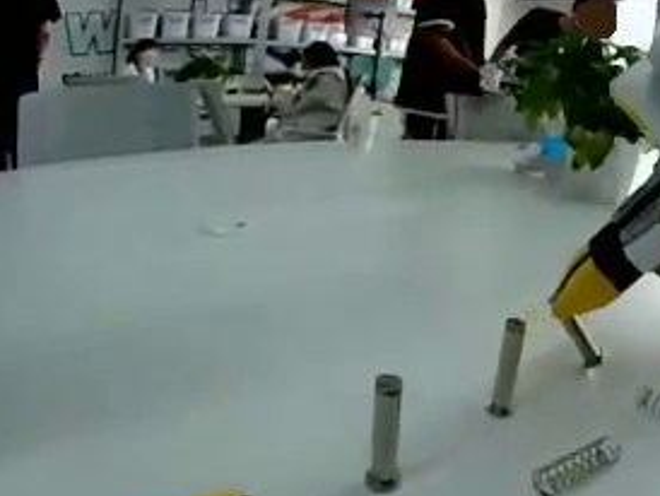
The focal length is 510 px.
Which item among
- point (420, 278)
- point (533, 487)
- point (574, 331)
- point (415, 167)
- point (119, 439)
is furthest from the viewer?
point (415, 167)

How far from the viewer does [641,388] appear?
0.287 m

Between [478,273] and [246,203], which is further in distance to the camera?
[246,203]

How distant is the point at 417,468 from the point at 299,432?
0.066 meters

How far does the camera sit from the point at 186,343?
0.346 metres

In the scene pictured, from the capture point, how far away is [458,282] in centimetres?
46.0

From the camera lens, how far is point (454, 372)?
12.44 inches

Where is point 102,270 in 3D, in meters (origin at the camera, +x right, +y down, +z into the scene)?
(-0.226, 0.019, 0.465)

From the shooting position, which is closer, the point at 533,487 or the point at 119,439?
the point at 533,487

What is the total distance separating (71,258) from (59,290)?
0.079 meters

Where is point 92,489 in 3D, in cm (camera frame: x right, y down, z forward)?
(-12.5, 11.0, 21.1)

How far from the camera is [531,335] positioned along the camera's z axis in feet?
1.193

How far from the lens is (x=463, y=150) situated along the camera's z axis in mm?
1343

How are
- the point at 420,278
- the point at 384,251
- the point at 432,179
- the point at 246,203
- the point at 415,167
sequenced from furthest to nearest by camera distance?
the point at 415,167
the point at 432,179
the point at 246,203
the point at 384,251
the point at 420,278

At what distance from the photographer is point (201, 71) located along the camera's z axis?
11.079ft

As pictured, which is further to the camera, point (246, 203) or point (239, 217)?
point (246, 203)

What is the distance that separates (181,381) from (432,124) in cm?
145.7

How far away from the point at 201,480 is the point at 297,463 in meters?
0.050

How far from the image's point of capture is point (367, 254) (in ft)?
1.743

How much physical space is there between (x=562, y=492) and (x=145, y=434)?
0.218 meters

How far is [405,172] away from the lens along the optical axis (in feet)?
3.219

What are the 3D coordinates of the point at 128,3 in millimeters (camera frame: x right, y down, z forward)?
(-2408, -2609, 4902)

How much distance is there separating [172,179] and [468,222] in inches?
19.76
